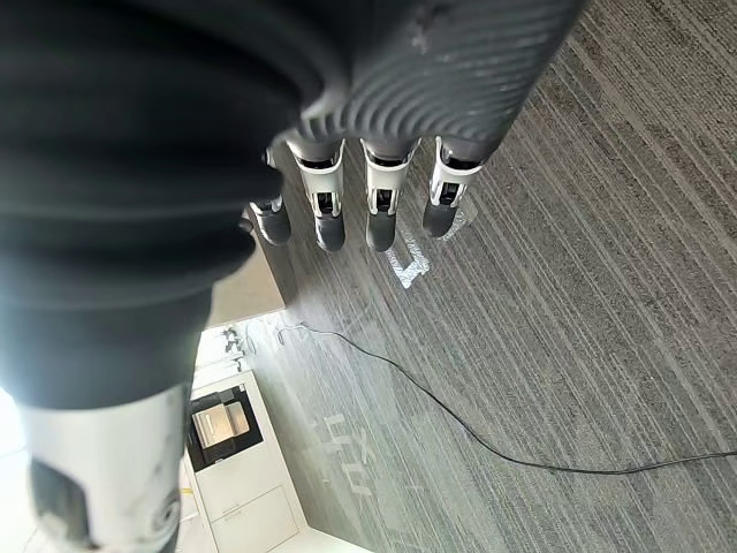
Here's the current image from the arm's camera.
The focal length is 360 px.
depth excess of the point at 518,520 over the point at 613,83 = 41.3 cm
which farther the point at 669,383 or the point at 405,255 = the point at 405,255
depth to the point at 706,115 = 52.4 cm
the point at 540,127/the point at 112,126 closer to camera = the point at 112,126
